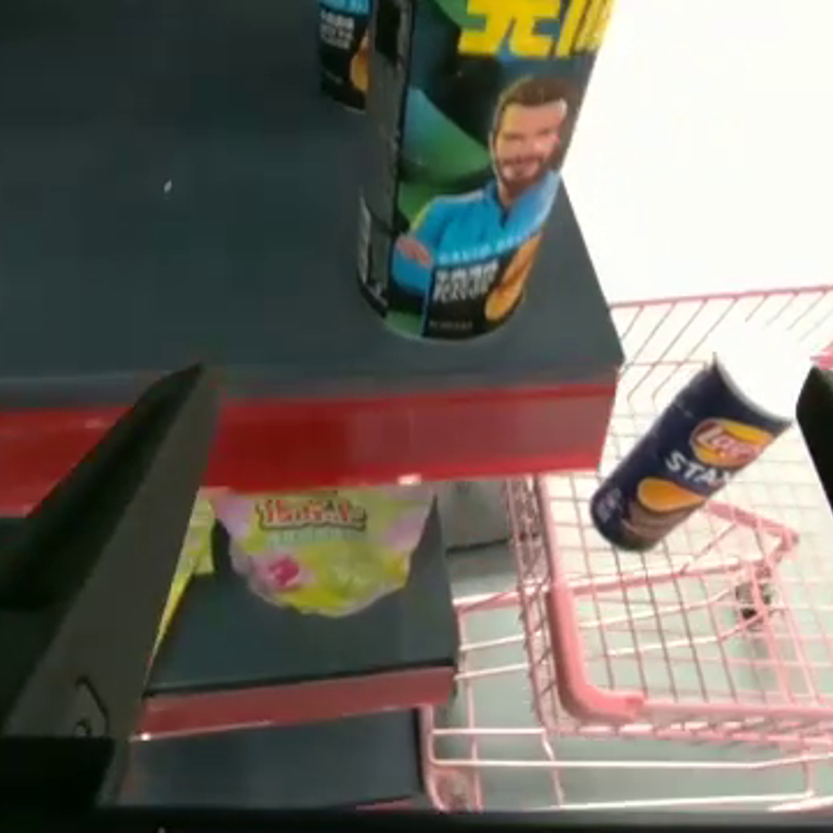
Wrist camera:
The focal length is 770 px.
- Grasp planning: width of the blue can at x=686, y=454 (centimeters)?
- Probably around 6.2 cm.
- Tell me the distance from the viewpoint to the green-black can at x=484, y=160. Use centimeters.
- 20.9 cm, roughly.
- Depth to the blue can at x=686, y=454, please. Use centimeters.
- Depth: 50.6 cm.
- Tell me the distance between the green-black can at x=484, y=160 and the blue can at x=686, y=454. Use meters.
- ~0.344 m
